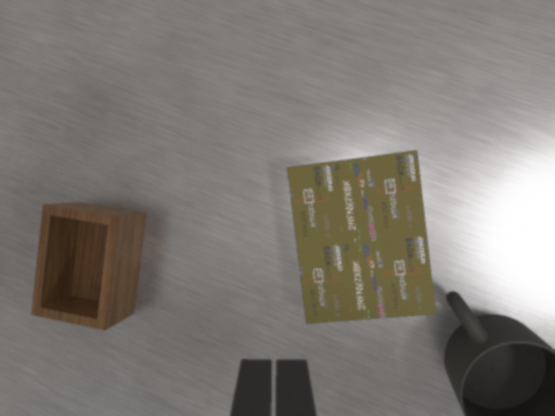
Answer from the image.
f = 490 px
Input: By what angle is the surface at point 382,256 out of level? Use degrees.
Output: approximately 0°
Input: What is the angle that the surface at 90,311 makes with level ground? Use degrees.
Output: approximately 90°
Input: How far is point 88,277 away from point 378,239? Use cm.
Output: approximately 25.1 cm
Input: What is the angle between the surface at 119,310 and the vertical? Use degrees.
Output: approximately 0°
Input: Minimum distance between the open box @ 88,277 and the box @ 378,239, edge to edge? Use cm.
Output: approximately 13.2 cm
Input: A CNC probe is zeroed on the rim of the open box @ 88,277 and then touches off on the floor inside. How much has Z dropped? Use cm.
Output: approximately 4.2 cm
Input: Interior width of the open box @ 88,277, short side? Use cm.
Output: approximately 4.9 cm
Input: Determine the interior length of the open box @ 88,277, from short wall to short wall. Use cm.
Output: approximately 7.4 cm
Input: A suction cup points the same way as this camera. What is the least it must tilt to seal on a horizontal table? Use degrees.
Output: approximately 10°
